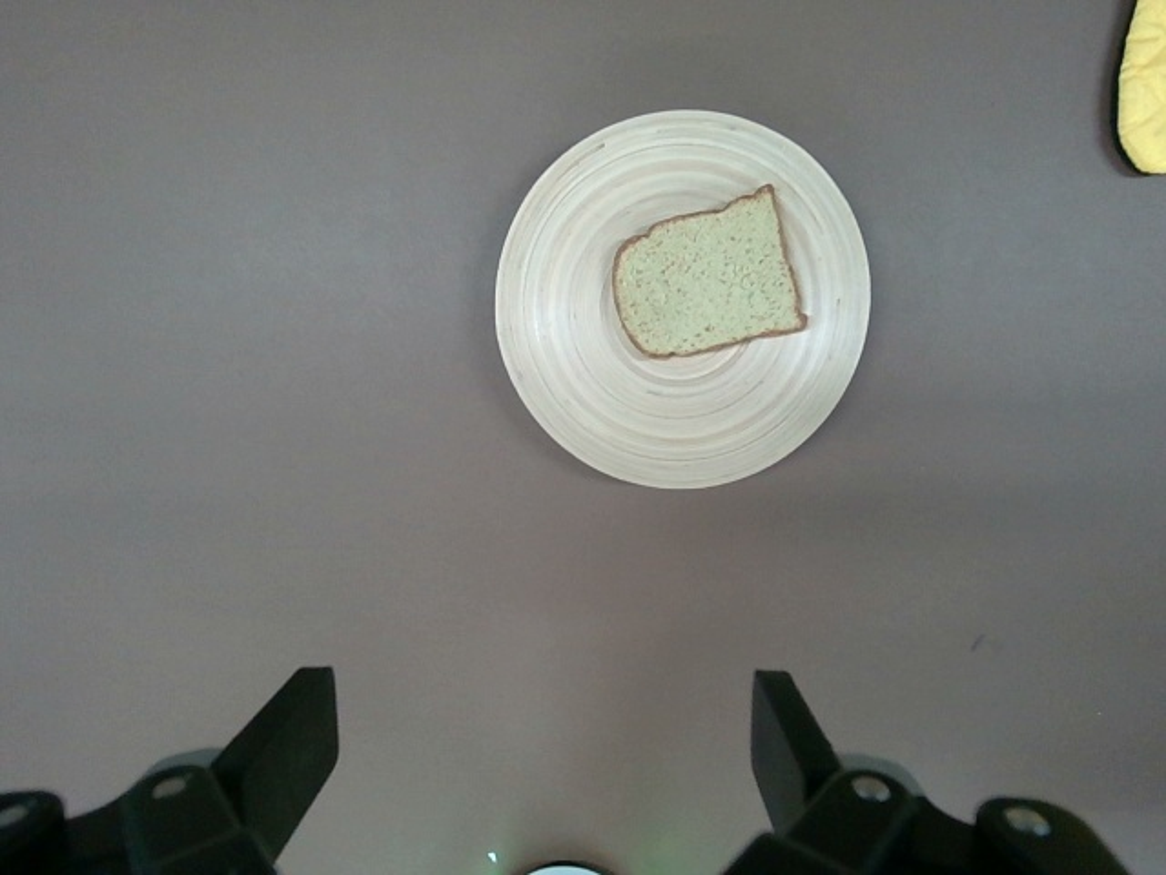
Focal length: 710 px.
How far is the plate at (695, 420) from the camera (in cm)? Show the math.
Physical size: about 30.0 cm
Edges: (683, 112), (683, 487)
Apparent size = 487 - 112 = 375 px
Depth = focal length * physical size / apparent size = 710 * 30.0 / 375 = 56.8 cm
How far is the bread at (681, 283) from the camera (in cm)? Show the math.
Physical size: about 13.9 cm
Edges: (616, 300), (785, 257)
Apparent size = sqrt((785 - 616)^2 + (300 - 257)^2) = 174 px
Depth = focal length * physical size / apparent size = 710 * 13.9 / 174 = 56.7 cm
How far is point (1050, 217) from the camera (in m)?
0.584
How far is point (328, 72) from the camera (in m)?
0.582
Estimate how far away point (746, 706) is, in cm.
67.3
